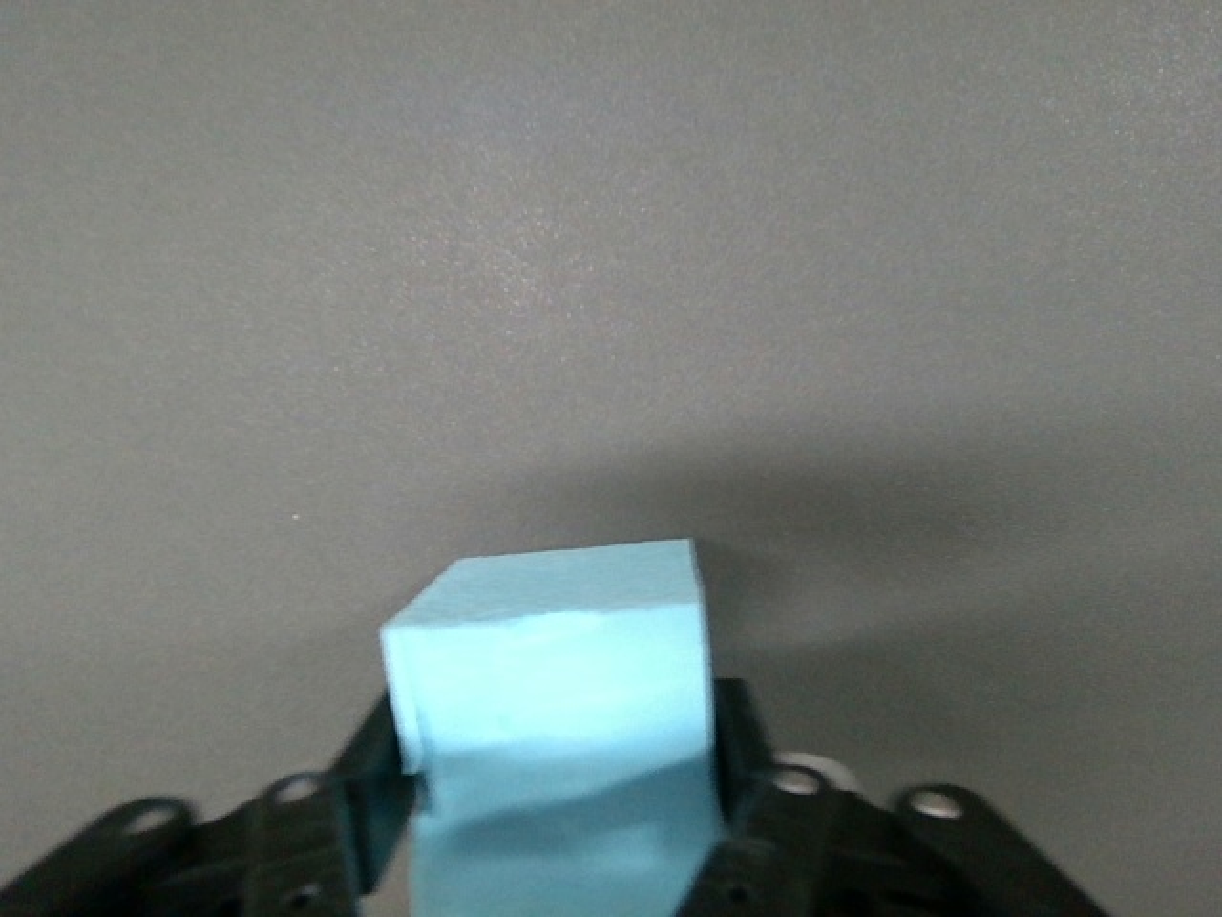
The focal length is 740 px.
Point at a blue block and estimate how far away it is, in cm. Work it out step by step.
Location: (548, 679)
Opposite edges: (404, 752), (712, 724)
Span in the image = sqrt((712 - 404)^2 + (752 - 724)^2) = 309 px
Physical span ≈ 5.2 cm
Depth = focal length * physical span / span in the image = 740 * 5.2 / 309 = 12.5 cm
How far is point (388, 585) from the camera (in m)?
0.187
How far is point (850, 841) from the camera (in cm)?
10.6
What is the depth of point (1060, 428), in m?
0.176
